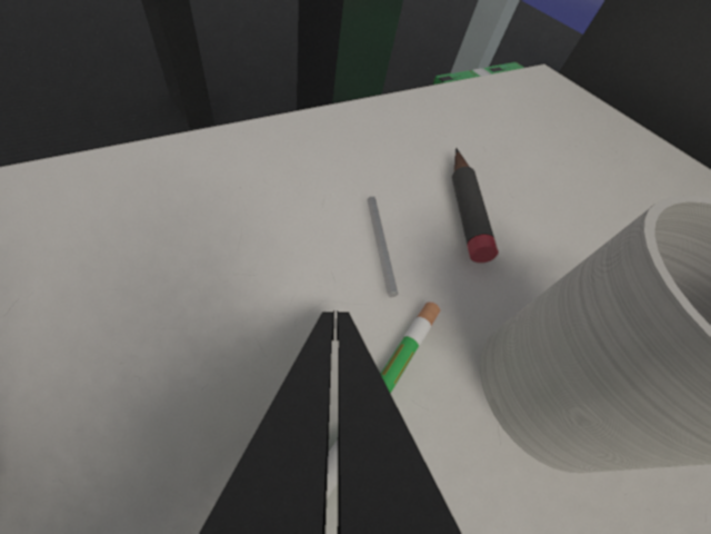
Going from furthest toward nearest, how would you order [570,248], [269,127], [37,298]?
1. [269,127]
2. [570,248]
3. [37,298]

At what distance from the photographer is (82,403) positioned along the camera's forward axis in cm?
13.1

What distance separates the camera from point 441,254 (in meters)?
0.21

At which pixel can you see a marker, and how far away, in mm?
(473, 213), 211 mm

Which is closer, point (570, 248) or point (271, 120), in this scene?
point (570, 248)

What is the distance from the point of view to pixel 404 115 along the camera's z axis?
0.29 m

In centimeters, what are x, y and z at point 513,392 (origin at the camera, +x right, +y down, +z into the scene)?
(6.8, 5.4, 14.0)

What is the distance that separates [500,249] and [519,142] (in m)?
0.14

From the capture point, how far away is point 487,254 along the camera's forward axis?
19.9 centimetres

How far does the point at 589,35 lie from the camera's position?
433 mm

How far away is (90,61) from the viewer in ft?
5.92

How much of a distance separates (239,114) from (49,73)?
0.97m

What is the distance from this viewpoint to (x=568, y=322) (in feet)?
0.37

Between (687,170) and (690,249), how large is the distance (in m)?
0.30

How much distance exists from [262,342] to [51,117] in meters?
2.05

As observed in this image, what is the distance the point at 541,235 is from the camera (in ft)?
0.77

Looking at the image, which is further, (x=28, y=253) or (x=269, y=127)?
(x=269, y=127)

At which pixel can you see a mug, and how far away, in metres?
[614, 352], 0.097 metres

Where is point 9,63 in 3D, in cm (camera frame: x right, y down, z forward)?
(-177.8, -104.2, 167.8)
